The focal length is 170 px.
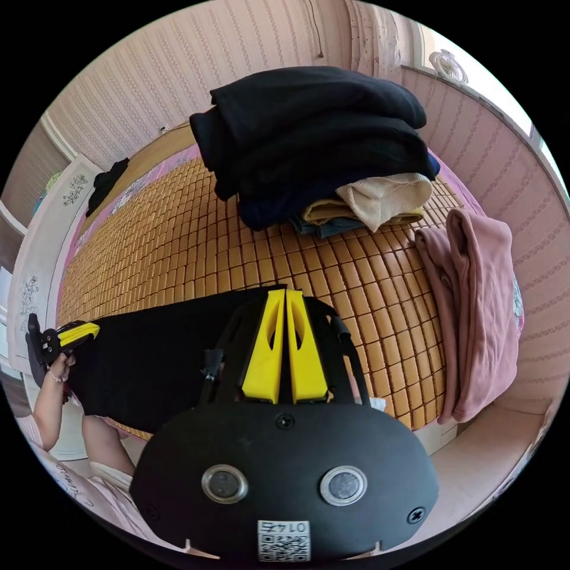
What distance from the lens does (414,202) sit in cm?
17.9

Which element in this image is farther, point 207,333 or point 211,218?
point 211,218

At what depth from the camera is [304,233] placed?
0.255 meters

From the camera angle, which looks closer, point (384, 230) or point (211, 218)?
point (384, 230)

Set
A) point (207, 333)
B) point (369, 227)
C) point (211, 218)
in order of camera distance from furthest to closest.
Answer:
point (211, 218) → point (207, 333) → point (369, 227)

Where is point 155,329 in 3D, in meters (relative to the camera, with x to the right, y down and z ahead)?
(-0.241, 0.069, 0.246)

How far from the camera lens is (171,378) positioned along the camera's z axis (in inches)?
8.45

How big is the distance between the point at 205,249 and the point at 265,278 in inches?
5.65

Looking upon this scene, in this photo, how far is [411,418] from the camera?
15.7cm

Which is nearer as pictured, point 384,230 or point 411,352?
point 411,352

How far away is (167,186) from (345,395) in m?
0.677

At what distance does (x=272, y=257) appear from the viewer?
0.263 metres

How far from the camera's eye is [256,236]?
0.915ft

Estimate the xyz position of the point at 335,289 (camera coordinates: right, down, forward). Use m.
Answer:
(0.068, -0.003, 0.231)

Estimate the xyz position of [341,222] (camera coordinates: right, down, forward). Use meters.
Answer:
(0.074, -0.094, 0.211)

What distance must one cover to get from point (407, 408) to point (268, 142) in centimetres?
36.1

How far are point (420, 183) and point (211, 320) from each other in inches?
13.91

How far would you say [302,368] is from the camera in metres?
0.067

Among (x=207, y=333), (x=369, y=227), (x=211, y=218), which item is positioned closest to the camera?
(x=369, y=227)

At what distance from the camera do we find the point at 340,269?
9.43 inches

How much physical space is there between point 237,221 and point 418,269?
336mm

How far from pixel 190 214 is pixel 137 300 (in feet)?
0.763

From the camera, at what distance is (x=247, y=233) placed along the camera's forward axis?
0.933ft
